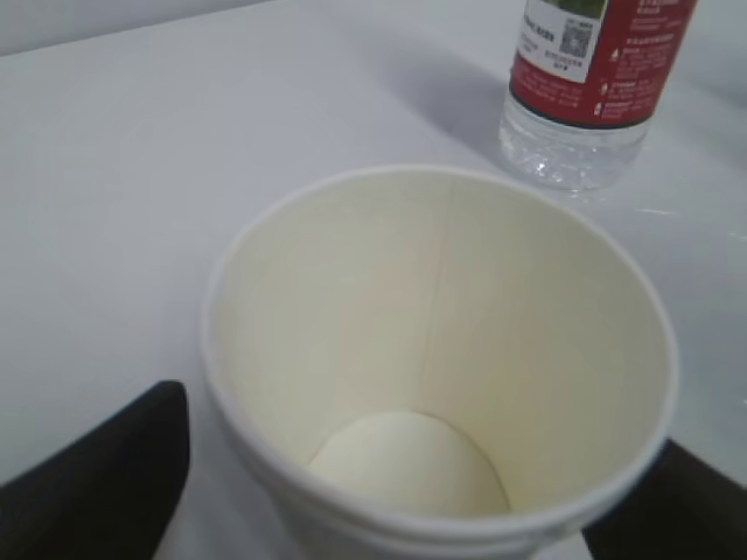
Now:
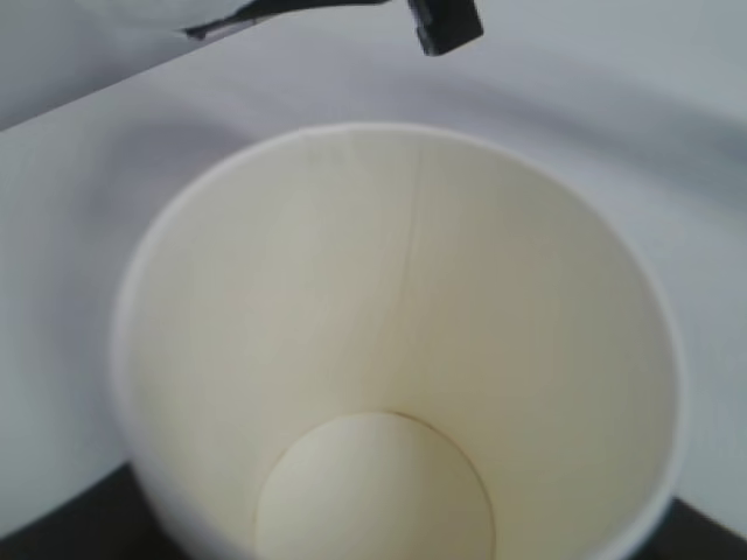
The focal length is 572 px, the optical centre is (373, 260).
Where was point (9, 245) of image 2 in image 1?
[241, 87]
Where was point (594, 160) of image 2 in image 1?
out of view
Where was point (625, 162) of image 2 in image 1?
out of view
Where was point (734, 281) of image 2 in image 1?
out of view
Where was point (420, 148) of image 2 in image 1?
moved
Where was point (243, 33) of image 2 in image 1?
out of view
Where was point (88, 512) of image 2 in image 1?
on the gripper
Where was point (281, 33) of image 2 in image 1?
out of view
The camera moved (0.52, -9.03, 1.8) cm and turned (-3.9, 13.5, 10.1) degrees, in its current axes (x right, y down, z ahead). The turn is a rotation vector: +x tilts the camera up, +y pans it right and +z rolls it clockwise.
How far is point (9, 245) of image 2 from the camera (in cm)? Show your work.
In image 1: (241, 87)
Lens distortion: small
With the camera's turn undone = (241, 87) rotated by (3.9, -13.5, -10.1) degrees = (46, 66)
Shift in y = 66 - 245 = -179 px
Pixels from centre = 66 - 260 = -194 px
Depth = (focal length * move down - pixels from centre * move ahead) / shift = (572 * (-9.03) - (-194) * 1.8) / (-179) = (-5165.16 - (-349.2)) / (-179) = -4815.96 / (-179) = 26.9 cm
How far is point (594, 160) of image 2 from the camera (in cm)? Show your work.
In image 1: out of view, so can't triangulate
Estimated depth: about 35.4 cm
